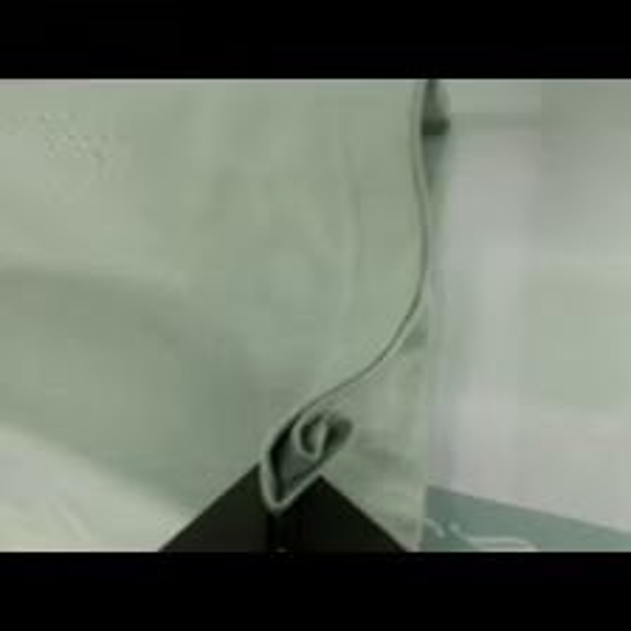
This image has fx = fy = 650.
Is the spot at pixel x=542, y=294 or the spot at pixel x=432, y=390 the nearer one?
the spot at pixel x=542, y=294

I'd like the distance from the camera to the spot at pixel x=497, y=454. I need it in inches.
8.6 inches

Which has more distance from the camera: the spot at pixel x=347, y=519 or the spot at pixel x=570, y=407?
the spot at pixel x=570, y=407

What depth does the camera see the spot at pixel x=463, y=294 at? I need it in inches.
7.7 inches

